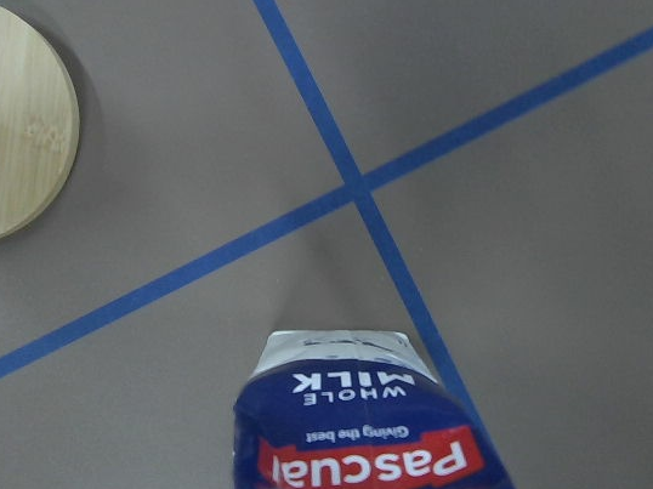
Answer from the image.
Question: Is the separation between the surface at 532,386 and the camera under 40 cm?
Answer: Yes

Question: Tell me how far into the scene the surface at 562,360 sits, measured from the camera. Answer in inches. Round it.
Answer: 12 in

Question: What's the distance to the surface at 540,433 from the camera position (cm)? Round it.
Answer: 31 cm

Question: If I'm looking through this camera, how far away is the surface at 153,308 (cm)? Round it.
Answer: 30 cm

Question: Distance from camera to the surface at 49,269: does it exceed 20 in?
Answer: No

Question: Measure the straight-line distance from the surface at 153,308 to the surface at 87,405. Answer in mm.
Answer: 64 mm

